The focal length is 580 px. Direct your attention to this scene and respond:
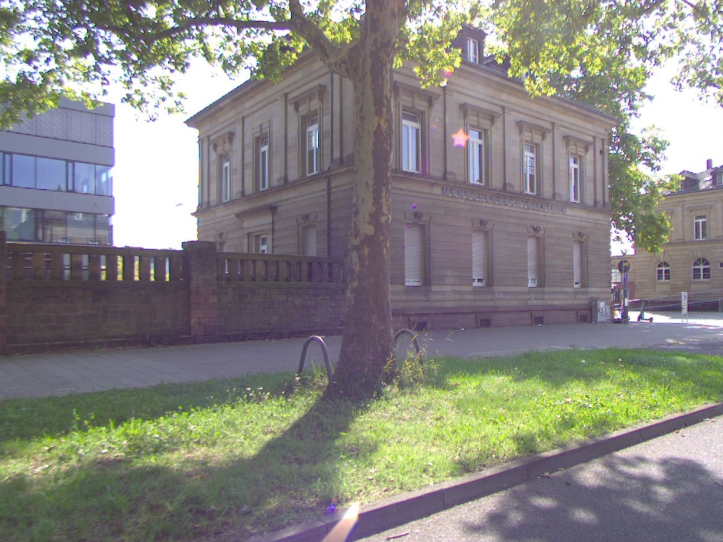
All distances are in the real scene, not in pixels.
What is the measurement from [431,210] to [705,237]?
40.4 metres

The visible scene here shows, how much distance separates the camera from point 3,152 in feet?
141

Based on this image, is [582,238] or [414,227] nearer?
[414,227]

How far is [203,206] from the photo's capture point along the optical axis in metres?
28.1

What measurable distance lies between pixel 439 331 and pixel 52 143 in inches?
1482

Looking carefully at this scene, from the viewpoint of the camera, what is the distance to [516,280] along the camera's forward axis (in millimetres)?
23533

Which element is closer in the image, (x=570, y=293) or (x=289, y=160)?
(x=289, y=160)

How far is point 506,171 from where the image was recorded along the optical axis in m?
23.5

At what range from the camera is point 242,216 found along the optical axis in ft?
80.8

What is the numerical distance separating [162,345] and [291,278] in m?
4.26

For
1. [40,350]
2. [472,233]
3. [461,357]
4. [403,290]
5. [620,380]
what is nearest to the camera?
[620,380]

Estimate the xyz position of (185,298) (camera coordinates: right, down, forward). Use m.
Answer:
(-4.51, 0.70, 15.27)

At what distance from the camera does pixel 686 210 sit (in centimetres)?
5128

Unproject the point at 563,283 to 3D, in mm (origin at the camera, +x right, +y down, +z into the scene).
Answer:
(8950, 519, 25466)

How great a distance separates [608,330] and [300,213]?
11831 mm

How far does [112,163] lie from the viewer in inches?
1858

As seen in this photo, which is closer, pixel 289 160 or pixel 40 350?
pixel 40 350

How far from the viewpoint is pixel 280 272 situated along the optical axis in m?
17.2

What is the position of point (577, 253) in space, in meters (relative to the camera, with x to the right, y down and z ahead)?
(10.14, -0.80, 26.89)

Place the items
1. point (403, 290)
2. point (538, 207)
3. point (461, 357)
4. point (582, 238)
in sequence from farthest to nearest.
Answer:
point (582, 238) → point (538, 207) → point (403, 290) → point (461, 357)

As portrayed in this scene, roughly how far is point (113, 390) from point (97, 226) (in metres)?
42.5

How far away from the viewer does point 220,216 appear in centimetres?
2663

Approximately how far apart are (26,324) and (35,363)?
2320 millimetres
